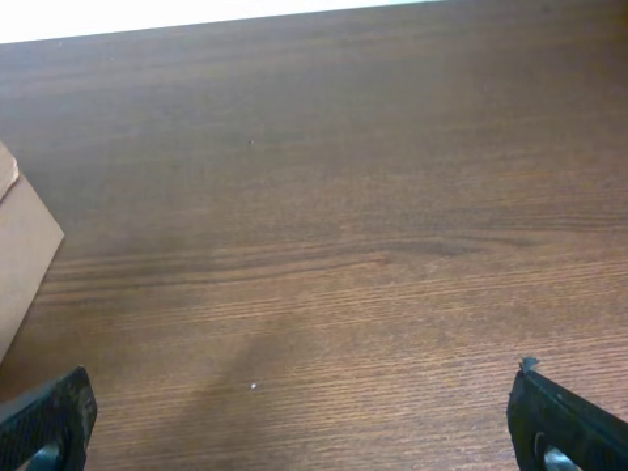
Input: Depth estimate for the point at (287, 372), please.
A. 229 mm
B. 135 mm
C. 80 mm
Output: A. 229 mm
Input: Depth estimate for the point at (136, 114), please.
A. 403 mm
B. 212 mm
C. 767 mm
D. 111 mm
Output: A. 403 mm
Input: Depth estimate for the point at (523, 124), please.
A. 375 mm
B. 785 mm
Output: A. 375 mm
Input: Depth estimate for the point at (158, 398), please.
A. 116 mm
B. 61 mm
C. 221 mm
Output: C. 221 mm
Input: Depth estimate for the point at (609, 106), please.
A. 390 mm
B. 258 mm
Output: A. 390 mm
Input: Depth estimate for the point at (383, 219), please.
A. 303 mm
B. 142 mm
C. 647 mm
Output: A. 303 mm
Input: depth of the point at (518, 47)
A. 335 mm
B. 471 mm
Output: B. 471 mm
